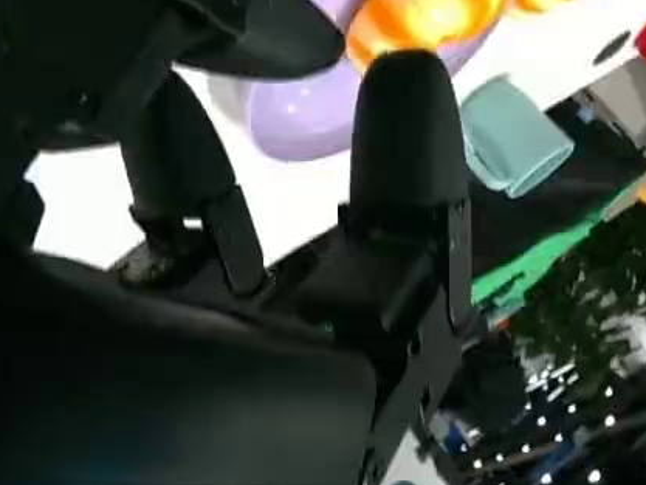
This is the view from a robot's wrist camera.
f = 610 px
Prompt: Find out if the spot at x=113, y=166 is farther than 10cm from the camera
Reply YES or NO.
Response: YES

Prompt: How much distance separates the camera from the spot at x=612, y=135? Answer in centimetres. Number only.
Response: 114.9

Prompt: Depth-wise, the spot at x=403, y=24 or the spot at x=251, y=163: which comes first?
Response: spot at x=403, y=24

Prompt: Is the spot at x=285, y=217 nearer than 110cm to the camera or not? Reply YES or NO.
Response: YES

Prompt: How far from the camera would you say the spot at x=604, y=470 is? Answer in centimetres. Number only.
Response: 310.5

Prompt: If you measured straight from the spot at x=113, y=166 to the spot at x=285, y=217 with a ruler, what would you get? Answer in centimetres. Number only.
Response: 22.2

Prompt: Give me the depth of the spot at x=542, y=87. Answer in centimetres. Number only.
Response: 65.9

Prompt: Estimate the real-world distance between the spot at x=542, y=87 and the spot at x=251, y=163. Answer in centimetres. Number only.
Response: 39.7

